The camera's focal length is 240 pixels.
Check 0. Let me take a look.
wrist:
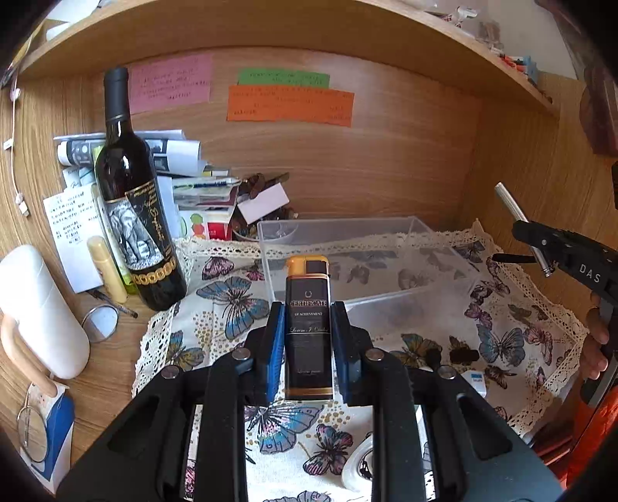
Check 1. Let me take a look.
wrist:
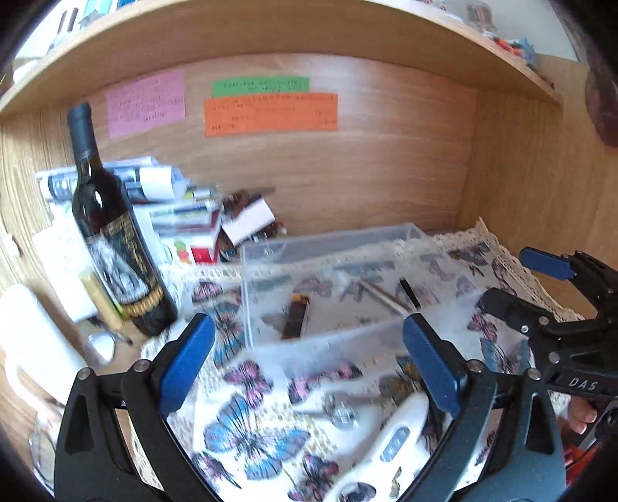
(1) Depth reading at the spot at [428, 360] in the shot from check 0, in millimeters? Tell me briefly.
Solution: I'd estimate 218 millimetres.
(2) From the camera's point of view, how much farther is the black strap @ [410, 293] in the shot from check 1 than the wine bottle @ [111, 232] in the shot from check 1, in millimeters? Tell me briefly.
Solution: About 143 millimetres further away.
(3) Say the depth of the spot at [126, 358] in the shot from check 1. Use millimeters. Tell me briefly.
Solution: The camera is 217 millimetres from the spot at [126, 358] in the shot from check 1.
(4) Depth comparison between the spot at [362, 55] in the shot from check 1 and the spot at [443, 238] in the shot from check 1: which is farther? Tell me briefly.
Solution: My answer is the spot at [443, 238] in the shot from check 1.
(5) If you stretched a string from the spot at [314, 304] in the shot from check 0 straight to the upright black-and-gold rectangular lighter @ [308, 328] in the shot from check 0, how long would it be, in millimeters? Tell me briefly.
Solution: I get 13 millimetres.
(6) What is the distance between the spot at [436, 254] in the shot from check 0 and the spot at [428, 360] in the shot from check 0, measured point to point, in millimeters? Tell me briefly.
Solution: Just about 164 millimetres.
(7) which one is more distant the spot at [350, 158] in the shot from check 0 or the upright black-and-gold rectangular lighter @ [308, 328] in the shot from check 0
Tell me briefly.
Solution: The spot at [350, 158] in the shot from check 0 is farther.
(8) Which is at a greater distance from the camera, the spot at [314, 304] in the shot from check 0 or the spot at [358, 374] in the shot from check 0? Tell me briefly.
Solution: I think the spot at [314, 304] in the shot from check 0.
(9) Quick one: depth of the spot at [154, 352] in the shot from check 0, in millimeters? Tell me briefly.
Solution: The depth is 204 millimetres.
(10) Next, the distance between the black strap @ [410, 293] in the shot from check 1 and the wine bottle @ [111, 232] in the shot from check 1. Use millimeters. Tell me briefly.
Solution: 373 millimetres or so.
